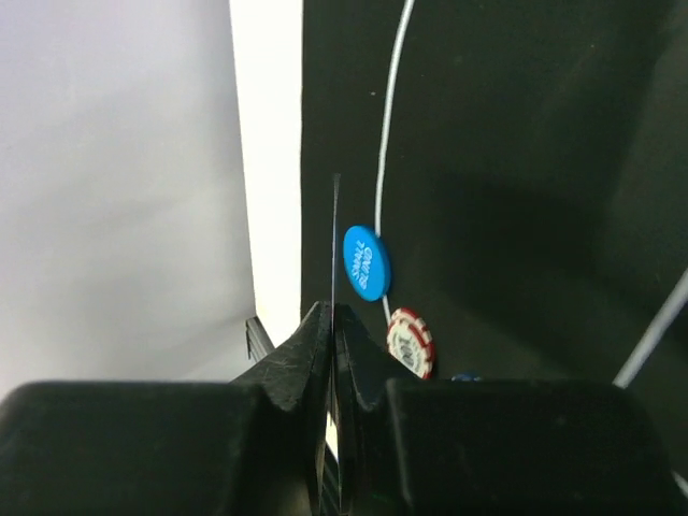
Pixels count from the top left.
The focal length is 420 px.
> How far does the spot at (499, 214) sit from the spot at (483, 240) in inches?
0.6 inches
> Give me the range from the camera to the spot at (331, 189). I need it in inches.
12.0 inches
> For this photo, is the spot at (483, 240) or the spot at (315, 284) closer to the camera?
the spot at (483, 240)
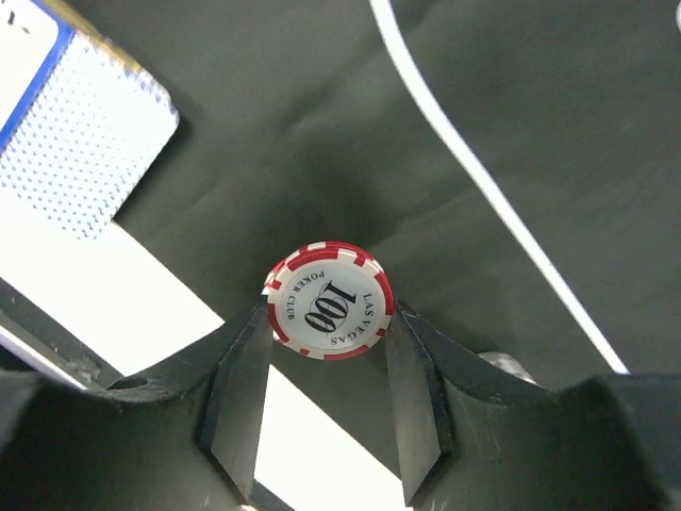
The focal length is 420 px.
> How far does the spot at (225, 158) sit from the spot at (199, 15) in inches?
2.0 inches
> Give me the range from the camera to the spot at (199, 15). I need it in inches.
6.0 inches
